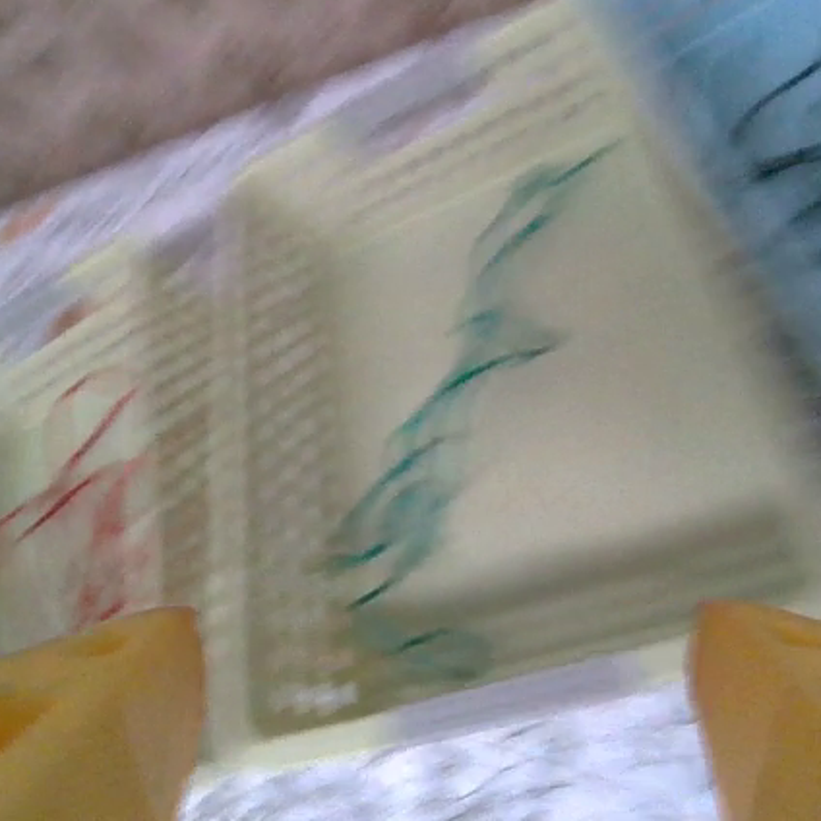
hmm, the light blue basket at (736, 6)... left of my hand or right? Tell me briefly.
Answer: Hmm, right.
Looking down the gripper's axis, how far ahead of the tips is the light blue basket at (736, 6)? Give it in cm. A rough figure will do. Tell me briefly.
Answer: Roughly 36 centimeters.
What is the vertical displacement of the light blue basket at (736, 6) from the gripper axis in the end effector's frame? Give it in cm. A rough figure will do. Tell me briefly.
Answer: 7 centimeters up in the tool frame.
